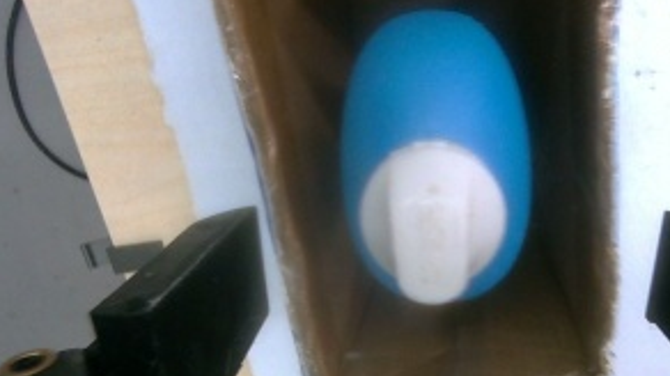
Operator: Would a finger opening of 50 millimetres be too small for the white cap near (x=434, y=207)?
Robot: No.
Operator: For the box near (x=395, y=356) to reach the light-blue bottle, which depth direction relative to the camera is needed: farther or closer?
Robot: closer
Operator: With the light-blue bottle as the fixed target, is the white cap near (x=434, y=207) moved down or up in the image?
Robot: up
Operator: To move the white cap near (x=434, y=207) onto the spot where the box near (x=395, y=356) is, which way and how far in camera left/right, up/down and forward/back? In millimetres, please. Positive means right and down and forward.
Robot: -10, +53, +82
